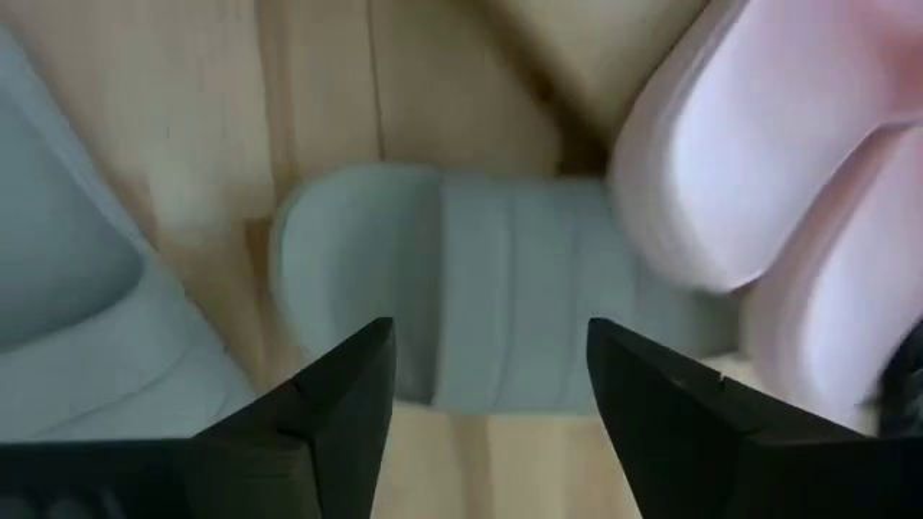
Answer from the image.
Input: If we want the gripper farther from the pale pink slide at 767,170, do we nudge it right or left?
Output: Left.
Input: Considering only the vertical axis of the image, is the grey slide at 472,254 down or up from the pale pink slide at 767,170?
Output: Down.
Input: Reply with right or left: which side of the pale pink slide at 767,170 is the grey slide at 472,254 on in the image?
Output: Left.
